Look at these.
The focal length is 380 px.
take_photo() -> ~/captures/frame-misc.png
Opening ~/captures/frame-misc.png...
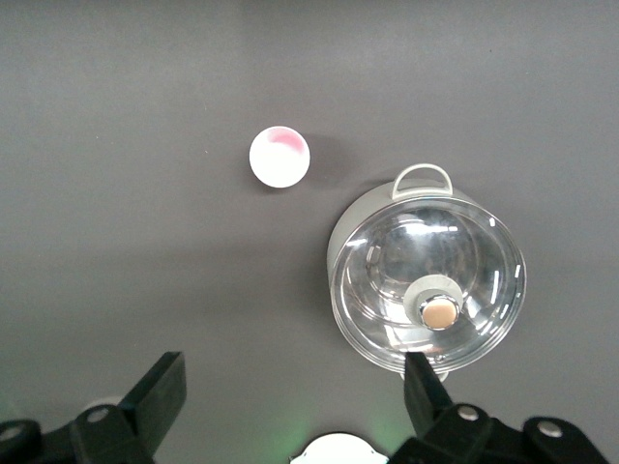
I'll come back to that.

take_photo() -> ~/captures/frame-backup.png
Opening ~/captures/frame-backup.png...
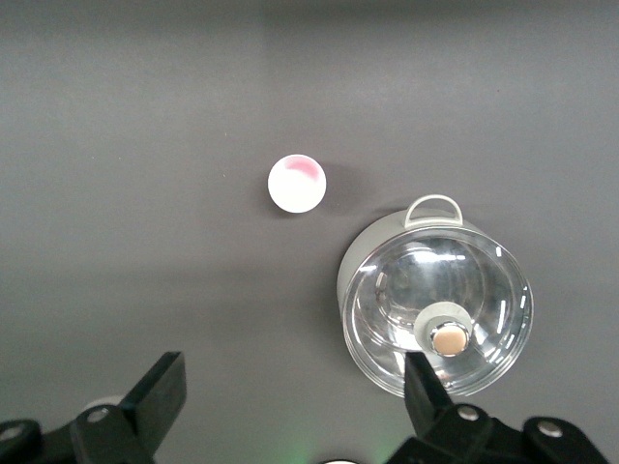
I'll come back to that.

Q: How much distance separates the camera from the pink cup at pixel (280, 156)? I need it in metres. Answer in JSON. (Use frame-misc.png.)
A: {"value_m": 0.522}
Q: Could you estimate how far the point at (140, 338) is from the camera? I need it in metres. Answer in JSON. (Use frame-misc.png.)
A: {"value_m": 0.649}
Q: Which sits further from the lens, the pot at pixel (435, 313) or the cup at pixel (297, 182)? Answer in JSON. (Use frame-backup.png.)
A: {"value": "cup"}
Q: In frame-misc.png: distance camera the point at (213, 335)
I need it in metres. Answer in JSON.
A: {"value_m": 0.642}
